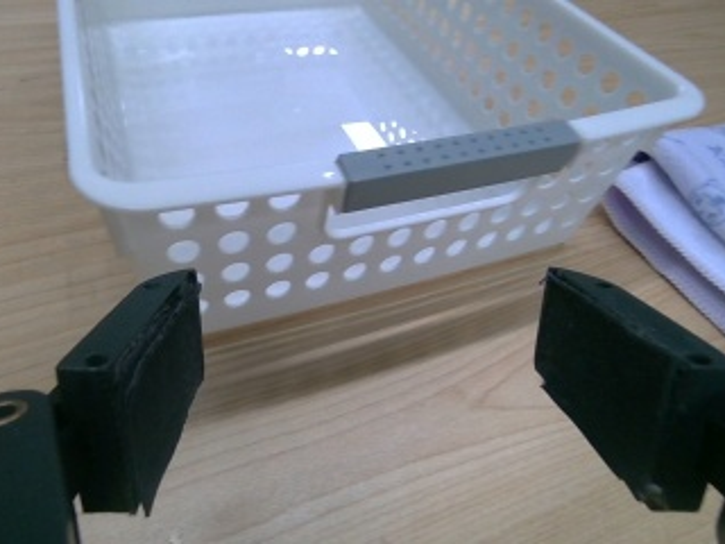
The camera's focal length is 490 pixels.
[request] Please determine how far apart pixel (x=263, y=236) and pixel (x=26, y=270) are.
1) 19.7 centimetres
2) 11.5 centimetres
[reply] 2)
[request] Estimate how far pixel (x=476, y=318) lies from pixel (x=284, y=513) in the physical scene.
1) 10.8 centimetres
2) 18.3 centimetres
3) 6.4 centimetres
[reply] 1)
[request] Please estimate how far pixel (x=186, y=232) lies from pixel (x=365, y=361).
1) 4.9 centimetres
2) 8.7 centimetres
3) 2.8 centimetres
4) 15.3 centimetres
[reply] 2)
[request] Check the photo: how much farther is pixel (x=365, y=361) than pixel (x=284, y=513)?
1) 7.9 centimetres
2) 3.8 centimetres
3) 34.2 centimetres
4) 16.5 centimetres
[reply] 2)
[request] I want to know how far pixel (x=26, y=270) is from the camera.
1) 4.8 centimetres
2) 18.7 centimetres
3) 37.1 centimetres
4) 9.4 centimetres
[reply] 2)
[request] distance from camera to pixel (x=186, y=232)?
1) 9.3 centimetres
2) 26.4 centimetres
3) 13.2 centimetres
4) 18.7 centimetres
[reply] 3)
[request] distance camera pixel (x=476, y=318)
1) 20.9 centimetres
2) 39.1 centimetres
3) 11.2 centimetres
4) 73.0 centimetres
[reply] 1)
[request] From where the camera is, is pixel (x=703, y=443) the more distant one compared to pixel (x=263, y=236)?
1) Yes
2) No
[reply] 2)
